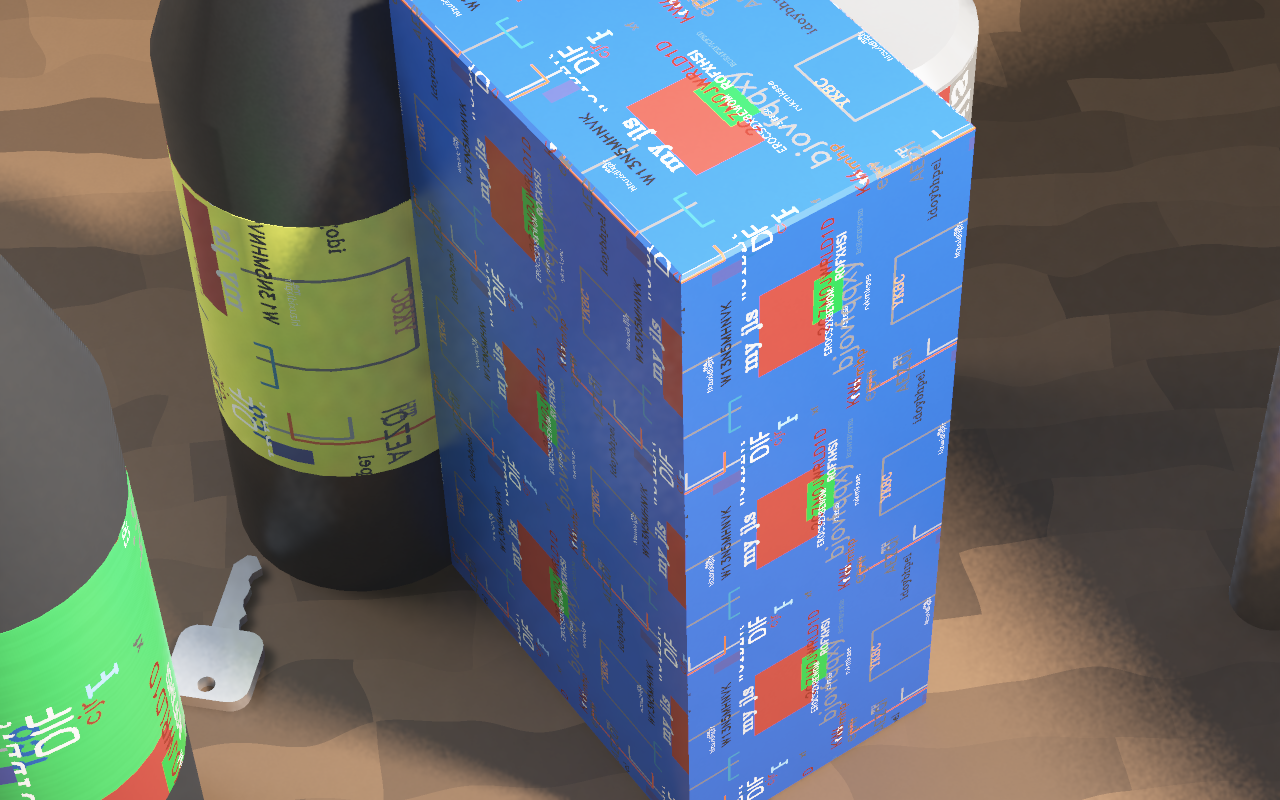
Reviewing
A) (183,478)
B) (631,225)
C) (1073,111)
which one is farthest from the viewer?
(1073,111)

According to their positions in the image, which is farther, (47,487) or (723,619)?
(723,619)

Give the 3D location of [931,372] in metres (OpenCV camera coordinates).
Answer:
(0.054, -0.005, 0.554)

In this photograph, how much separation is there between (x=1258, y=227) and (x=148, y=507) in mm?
276

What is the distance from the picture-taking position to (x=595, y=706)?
62.7 centimetres

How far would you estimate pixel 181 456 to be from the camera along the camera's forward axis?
2.263 feet

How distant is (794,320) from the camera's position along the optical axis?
51.6 centimetres

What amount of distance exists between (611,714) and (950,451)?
0.114m

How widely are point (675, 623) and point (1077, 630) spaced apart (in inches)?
4.93

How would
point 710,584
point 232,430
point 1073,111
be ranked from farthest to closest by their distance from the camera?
1. point 1073,111
2. point 232,430
3. point 710,584

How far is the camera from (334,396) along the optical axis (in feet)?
2.012

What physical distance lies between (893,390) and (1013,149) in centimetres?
21.5

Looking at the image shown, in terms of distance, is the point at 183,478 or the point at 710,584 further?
the point at 183,478

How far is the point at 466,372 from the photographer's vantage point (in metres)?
0.599

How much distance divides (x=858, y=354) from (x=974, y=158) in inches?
8.83

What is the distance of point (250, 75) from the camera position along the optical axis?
0.553 metres

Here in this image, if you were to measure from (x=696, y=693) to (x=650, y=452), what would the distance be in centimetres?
6.5

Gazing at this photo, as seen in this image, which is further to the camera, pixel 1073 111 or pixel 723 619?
pixel 1073 111

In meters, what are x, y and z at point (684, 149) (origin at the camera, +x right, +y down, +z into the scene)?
(0.008, -0.043, 0.508)

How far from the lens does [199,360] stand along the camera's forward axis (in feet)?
2.327

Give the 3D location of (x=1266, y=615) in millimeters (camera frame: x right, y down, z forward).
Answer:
(135, 47, 647)

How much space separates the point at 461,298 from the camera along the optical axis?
1.907 ft

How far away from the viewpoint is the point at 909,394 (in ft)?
1.818
